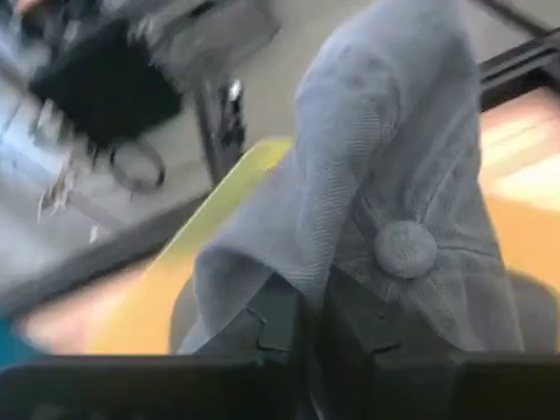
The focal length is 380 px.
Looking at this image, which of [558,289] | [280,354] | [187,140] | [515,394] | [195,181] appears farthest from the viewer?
[187,140]

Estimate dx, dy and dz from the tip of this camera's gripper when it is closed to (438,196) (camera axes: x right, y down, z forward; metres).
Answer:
(0.039, -0.023, 0.005)

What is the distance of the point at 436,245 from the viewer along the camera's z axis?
111 millimetres

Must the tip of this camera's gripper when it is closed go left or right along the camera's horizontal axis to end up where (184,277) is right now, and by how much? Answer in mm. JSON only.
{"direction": "left", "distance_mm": 72}

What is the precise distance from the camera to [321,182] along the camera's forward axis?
94 millimetres

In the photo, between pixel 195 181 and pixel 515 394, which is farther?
pixel 195 181

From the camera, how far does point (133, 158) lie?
2150 millimetres

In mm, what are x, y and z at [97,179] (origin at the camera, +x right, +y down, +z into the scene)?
(-1059, -179, 2176)

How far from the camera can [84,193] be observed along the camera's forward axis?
2142 millimetres

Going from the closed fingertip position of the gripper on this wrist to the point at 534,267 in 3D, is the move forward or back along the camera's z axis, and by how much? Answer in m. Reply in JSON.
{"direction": "forward", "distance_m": 0.071}

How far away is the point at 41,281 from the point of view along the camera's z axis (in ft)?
1.252

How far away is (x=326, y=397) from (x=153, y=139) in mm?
2265

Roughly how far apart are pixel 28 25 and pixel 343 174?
2.762 metres

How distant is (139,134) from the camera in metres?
2.111

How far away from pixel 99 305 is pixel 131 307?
0.373 ft

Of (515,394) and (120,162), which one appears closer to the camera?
(515,394)

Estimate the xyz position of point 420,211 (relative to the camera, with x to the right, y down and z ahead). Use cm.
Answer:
(4.1, 0.1, 11.2)

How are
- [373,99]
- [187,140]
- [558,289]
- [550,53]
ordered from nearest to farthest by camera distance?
[373,99], [558,289], [550,53], [187,140]

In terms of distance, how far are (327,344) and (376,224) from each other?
0.038 meters

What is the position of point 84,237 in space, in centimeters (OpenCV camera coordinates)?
(-98.4, 13.8, 188.5)

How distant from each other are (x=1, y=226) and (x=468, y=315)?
284.0cm

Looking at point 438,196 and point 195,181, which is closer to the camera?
point 438,196

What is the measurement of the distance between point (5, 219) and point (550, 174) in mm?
2854

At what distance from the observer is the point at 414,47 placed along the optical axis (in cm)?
11.1

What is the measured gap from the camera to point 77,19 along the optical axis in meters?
2.068

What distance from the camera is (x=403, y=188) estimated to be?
0.112m

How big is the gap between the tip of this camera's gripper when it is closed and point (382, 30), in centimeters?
7.5
